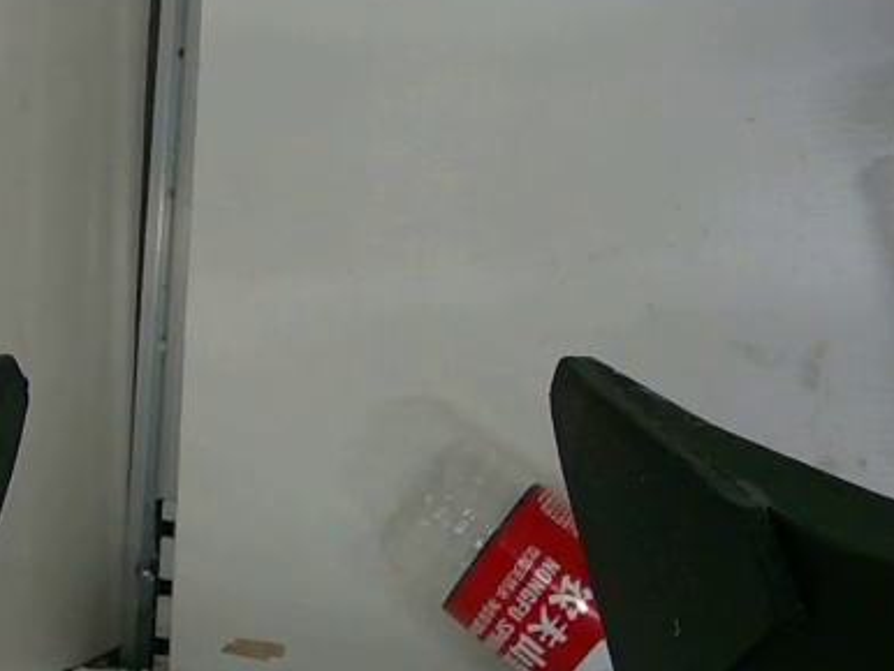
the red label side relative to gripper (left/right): right
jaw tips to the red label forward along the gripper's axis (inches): 1.3
